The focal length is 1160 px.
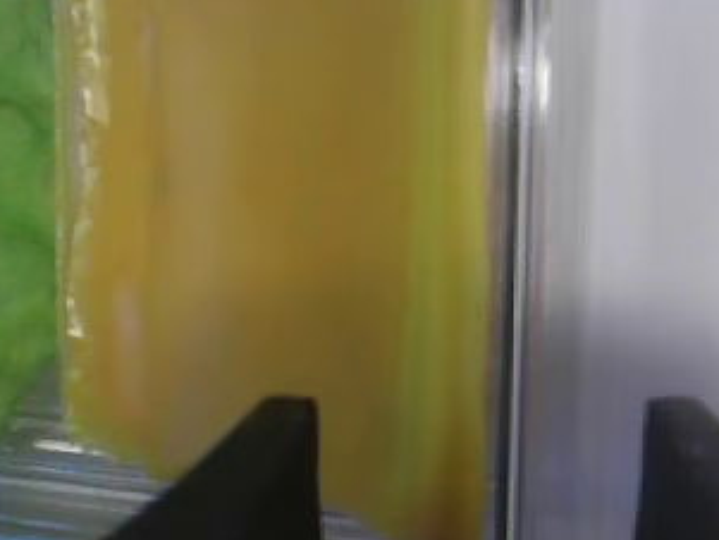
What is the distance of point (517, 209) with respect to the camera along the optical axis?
0.169m

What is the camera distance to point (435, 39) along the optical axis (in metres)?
0.132

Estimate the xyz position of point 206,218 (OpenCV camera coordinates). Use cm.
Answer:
(-2.3, -0.8, 18.2)

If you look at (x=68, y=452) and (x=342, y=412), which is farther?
(x=68, y=452)

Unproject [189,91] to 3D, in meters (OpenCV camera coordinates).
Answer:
(-0.026, -0.028, 0.186)

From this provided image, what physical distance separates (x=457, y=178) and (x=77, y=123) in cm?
9.2

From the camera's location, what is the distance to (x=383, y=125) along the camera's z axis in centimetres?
14.4

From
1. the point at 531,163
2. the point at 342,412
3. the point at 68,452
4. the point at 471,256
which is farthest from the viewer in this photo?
the point at 68,452

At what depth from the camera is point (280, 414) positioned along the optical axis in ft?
0.375

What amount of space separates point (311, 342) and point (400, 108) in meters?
0.037

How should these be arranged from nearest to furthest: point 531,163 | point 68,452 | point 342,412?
1. point 342,412
2. point 531,163
3. point 68,452

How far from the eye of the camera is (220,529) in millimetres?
91

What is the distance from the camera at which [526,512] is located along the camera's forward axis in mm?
185

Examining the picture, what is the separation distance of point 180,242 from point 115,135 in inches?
0.88

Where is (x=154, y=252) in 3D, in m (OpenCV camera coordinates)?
(-0.032, -0.003, 0.189)

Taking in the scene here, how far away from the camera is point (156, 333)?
187mm

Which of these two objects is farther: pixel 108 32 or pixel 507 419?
pixel 108 32

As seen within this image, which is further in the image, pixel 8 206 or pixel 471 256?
pixel 8 206

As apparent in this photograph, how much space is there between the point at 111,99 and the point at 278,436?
101 mm

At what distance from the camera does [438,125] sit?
0.131 m

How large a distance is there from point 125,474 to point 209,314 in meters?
0.039

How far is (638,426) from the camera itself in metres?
0.191
